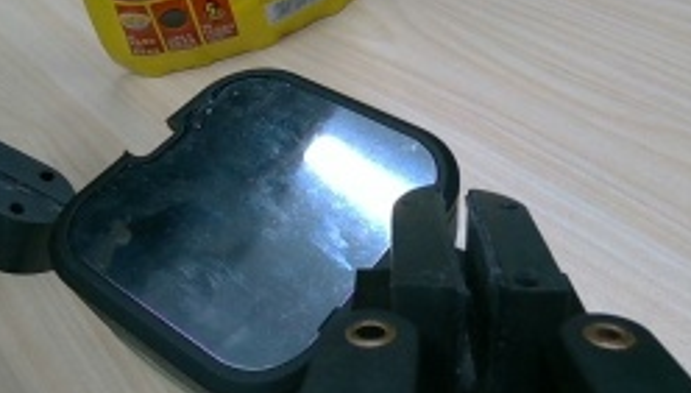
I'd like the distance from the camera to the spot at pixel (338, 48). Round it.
31 centimeters
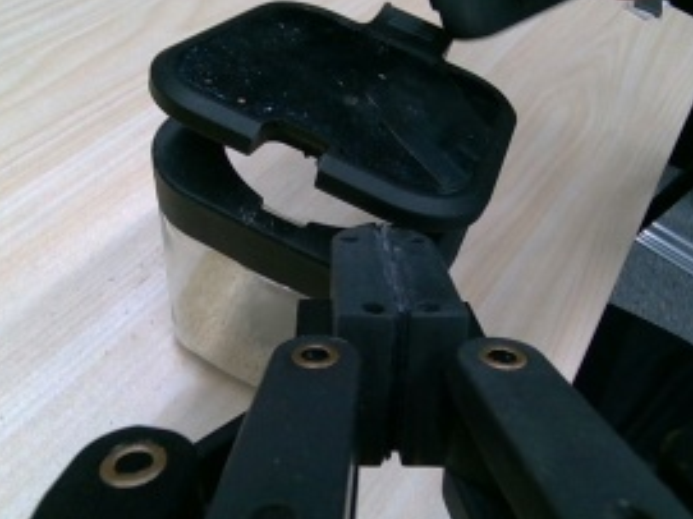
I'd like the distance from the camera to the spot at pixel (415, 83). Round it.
15 centimeters
